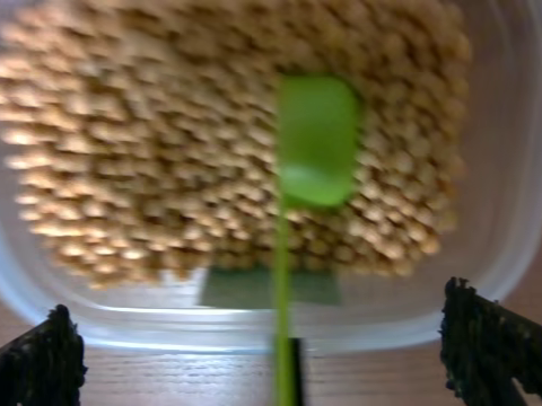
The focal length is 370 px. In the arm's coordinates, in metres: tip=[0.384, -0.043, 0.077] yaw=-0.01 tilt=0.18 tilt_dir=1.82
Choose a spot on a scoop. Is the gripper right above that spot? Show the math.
Scoop: at (317, 108)
Going straight down, the gripper lands at: (253, 274)
Error right in the picture ~ 0.019 m
Error up in the picture ~ 0.057 m
Picture right, in the arm's axes = (cos(yaw), sin(yaw)) = (cos(-0.01), sin(-0.01)) = (1.000, -0.010)
Picture up, in the arm's axes = (-sin(yaw), cos(yaw)) = (0.010, 1.000)
Move = error right * picture right + error up * picture up = 0.019 * (1.000, -0.010) + 0.057 * (0.010, 1.000) = (0.020, 0.057) m
Goal = tip + move = (0.384, -0.043) + (0.020, 0.057) = (0.404, 0.014) m
Distance to move = sqrt(0.020**2 + 0.057**2) = 0.060 m
Lined up (within 0.02 m)? 0.060 >= 0.02, so no
